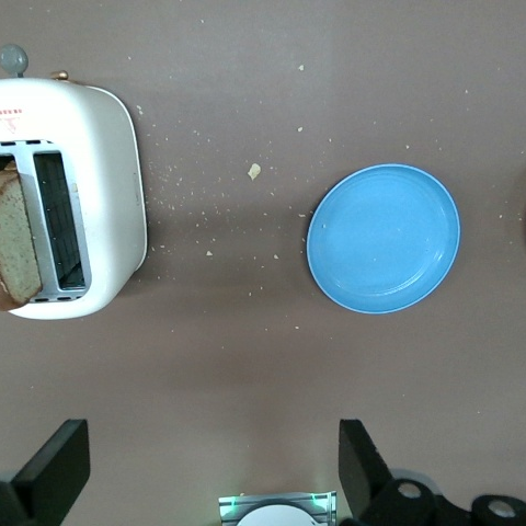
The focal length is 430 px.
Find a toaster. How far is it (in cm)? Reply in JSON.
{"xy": [65, 130], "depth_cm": 36.3}
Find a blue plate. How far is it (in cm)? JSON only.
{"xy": [384, 236], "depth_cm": 56.0}
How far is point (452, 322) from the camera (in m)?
0.609
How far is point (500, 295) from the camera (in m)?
0.598
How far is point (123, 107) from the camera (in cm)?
49.2
